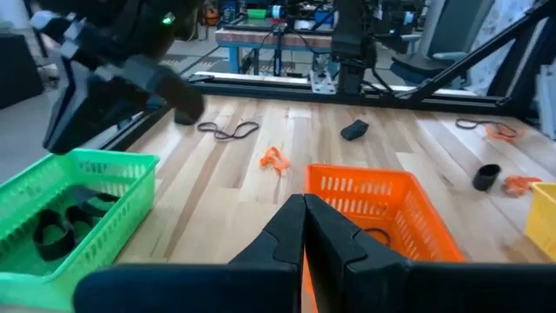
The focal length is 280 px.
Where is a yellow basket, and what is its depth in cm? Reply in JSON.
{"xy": [541, 221], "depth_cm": 27.7}
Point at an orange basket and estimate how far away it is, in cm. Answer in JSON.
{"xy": [379, 196], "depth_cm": 30.0}
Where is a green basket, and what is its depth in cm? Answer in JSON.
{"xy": [116, 173], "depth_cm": 30.0}
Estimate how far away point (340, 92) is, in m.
0.62
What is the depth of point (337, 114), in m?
0.57
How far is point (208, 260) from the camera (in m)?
0.26
